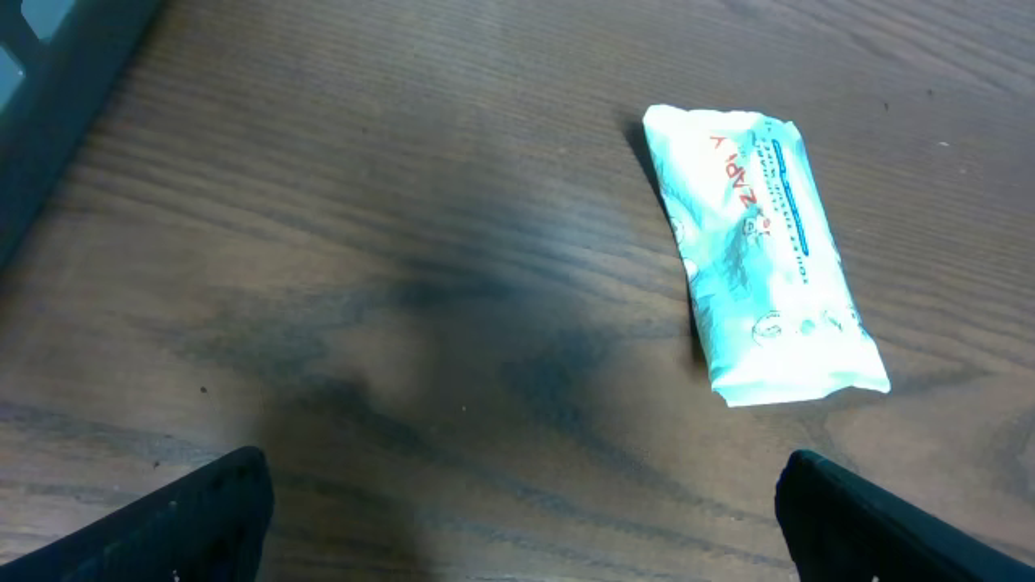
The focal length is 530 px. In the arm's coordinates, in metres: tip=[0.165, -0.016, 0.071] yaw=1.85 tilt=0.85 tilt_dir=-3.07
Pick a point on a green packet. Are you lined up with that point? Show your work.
Green packet: pixel (788, 346)
Going straight down, the gripper lands at: (457, 484)
Gap right in the picture: about 0.109 m
Gap up in the picture: about 0.045 m
Picture right, in the arm's axes = (cos(yaw), sin(yaw)) = (cos(1.85), sin(1.85)) = (-0.276, 0.961)
Picture up, in the arm's axes = (-sin(yaw), cos(yaw)) = (-0.961, -0.276)
Move = gap right * picture right + gap up * picture up = 0.109 * (-0.276, 0.961) + 0.045 * (-0.961, -0.276) = (-0.073, 0.092) m
New position = tip + move = (0.165, -0.016) + (-0.073, 0.092) = (0.092, 0.076) m
Length of the move = sqrt((-0.073)^2 + 0.092^2) = 0.117 m
Lined up (within 0.02 m)? 0.117 >= 0.02, so no
